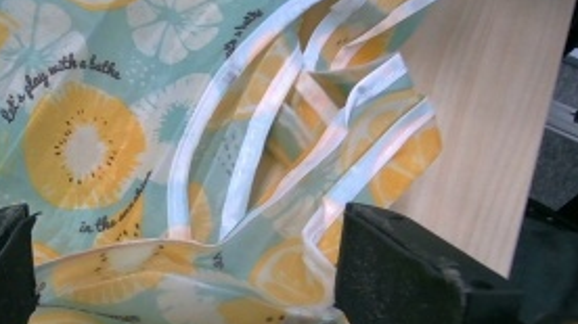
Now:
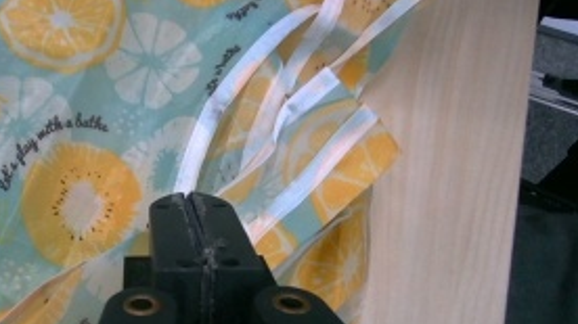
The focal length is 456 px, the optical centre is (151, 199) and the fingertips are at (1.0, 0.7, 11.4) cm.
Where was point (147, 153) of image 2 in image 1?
[156, 106]
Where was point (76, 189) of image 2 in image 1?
[80, 132]
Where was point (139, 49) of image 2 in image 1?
[160, 1]
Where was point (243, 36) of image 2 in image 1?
[267, 1]
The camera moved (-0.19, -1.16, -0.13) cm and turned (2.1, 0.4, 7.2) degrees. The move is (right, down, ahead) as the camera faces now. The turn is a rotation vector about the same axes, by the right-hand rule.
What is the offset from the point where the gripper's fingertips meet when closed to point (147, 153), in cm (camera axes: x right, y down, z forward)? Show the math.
Same point in image 1: (156, 106)
Lens distortion: small
Without the rotation = (156, 106) rotated by (-2.1, -0.4, -7.2) degrees = (142, 124)
Disparity in y = 124 - 153 = -29 px
Pixels from centre = 124 - 199 = -75 px
Depth = (focal length * move down - pixels from centre * move ahead) / disparity = (456 * (-1.16) - (-75) * (-0.13)) / (-29) = (-528.96 - 9.75) / (-29) = -538.71 / (-29) = 18.6 cm
Right of the camera = (x - centre x) * depth / focal length = (147 - 151) * 18.6 / 456 = -0.2 cm
Down from the camera = (y - centre y) * depth / focal length = (153 - 199) * 18.6 / 456 = -1.9 cm
From the fingertips = (right, down, depth) - fingertips = (-0.2, -1.9, 18.6) - (1.0, 0.7, 11.4) = (-1.2, -2.6, 7.2) cm
Between the fingers? no
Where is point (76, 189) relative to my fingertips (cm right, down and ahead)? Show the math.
Same point in image 1: (80, 132)
Lens distortion: small
Without the rotation = (80, 132) rotated by (-2.1, -0.4, -7.2) degrees = (70, 158)
Disparity in y = 158 - 189 = -31 px
Pixels from centre = 158 - 199 = -41 px
Depth = (focal length * move down - pixels from centre * move ahead) / disparity = (456 * (-1.16) - (-41) * (-0.13)) / (-31) = (-528.96 - 5.33) / (-31) = -534.29 / (-31) = 17.2 cm
Right of the camera = (x - centre x) * depth / focal length = (76 - 151) * 17.2 / 456 = -2.8 cm
Down from the camera = (y - centre y) * depth / focal length = (189 - 199) * 17.2 / 456 = -0.4 cm
From the fingertips = (right, down, depth) - fingertips = (-2.8, -0.4, 17.2) - (1.0, 0.7, 11.4) = (-3.8, -1.1, 5.8) cm
Between the fingers? no
